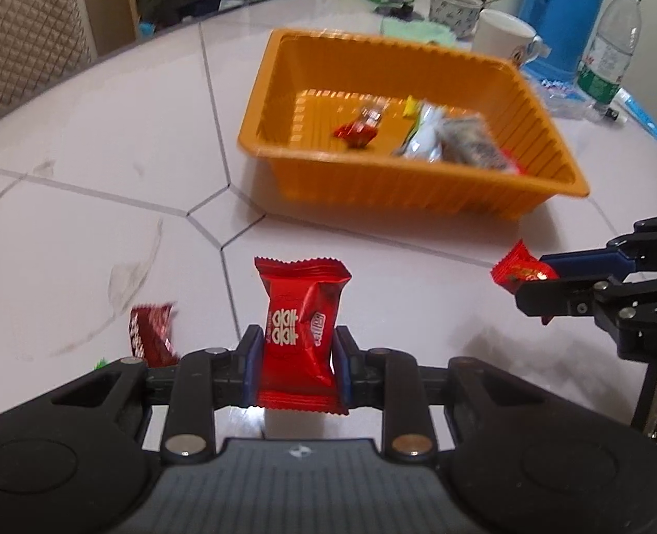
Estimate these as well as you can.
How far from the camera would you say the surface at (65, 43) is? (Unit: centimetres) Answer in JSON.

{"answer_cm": 72.5}

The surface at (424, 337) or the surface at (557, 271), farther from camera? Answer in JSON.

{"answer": "surface at (424, 337)"}

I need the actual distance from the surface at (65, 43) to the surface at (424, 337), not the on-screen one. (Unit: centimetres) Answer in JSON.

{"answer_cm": 110.1}

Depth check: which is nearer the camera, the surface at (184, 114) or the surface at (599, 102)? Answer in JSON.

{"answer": "surface at (184, 114)"}

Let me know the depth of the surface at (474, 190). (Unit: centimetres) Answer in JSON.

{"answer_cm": 27.5}

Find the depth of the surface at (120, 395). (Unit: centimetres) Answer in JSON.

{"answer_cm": 7.3}

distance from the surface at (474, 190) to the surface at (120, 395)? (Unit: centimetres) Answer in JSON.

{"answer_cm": 26.9}

